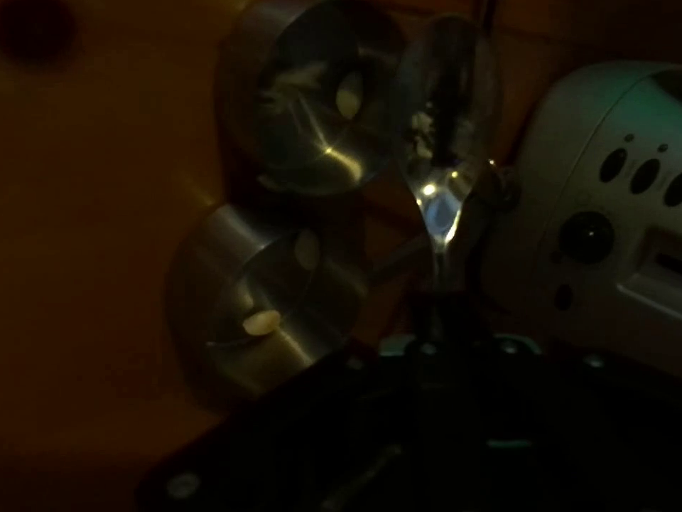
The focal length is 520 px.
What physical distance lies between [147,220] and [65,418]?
7.9cm

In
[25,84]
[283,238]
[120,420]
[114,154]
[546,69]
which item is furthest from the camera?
[546,69]

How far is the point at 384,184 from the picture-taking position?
23.4 cm

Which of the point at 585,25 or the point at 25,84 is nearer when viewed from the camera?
the point at 25,84

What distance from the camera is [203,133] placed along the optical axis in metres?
0.170

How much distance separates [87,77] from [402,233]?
157mm

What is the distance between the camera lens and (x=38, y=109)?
13.8 centimetres

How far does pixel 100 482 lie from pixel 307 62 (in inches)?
7.11

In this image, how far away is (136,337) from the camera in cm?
19.0

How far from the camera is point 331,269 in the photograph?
20.9cm

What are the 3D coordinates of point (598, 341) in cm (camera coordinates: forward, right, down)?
(26.0, 12.9, 4.3)

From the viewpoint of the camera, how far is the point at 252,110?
0.148 m

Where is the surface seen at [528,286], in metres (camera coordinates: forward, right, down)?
(0.281, 0.101, 0.017)

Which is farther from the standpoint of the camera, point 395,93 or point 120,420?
point 120,420

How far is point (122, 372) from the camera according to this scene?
0.193 metres

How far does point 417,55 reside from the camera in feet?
0.507

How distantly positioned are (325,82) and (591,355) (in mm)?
114

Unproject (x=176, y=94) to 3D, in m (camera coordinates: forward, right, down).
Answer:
(0.159, -0.050, -0.049)

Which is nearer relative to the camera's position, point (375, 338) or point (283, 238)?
point (283, 238)

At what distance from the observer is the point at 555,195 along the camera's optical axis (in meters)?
0.257

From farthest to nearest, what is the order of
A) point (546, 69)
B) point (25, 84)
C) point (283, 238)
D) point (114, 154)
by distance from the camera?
point (546, 69) → point (283, 238) → point (114, 154) → point (25, 84)

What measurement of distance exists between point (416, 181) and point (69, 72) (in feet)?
0.329

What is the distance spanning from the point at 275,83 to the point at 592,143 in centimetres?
16.8
